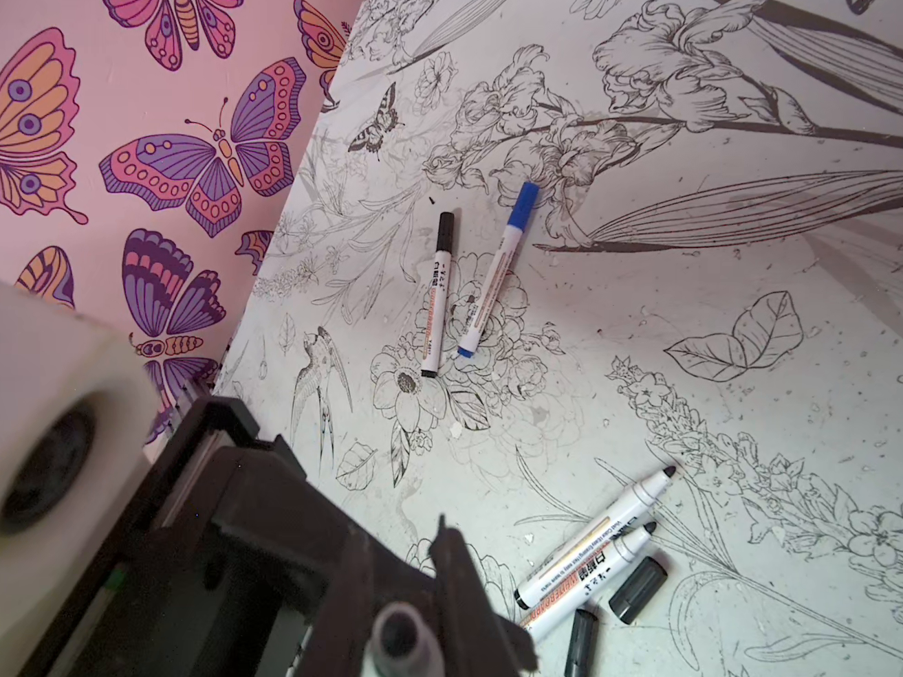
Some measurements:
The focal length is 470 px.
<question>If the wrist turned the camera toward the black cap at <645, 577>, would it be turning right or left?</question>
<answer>right</answer>
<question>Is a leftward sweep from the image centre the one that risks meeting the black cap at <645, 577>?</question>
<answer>no</answer>
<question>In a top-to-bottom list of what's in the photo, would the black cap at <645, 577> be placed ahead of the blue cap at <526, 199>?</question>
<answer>no</answer>
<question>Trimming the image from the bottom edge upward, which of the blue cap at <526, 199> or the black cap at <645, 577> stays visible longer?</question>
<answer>the blue cap</answer>
